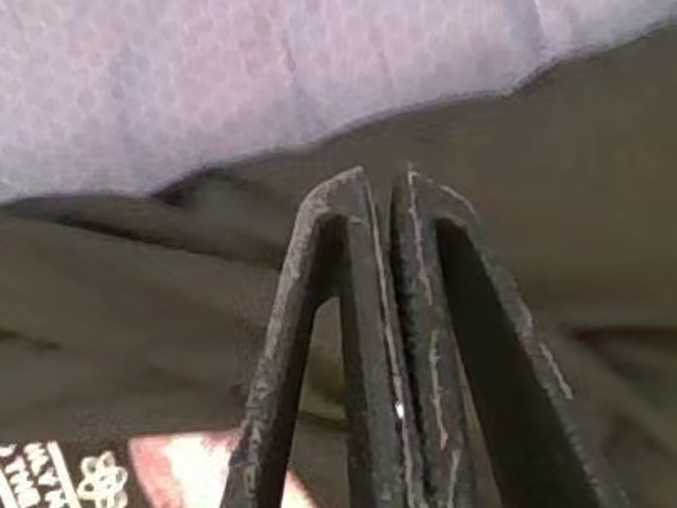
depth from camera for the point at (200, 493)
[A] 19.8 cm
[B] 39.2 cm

B

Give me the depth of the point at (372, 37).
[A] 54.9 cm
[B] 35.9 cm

B

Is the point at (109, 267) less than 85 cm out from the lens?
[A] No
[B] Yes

B

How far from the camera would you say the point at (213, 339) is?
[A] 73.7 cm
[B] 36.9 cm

B

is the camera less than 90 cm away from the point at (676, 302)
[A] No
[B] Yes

B

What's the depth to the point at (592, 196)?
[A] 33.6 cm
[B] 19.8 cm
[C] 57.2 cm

A

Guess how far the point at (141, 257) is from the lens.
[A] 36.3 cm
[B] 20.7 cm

A

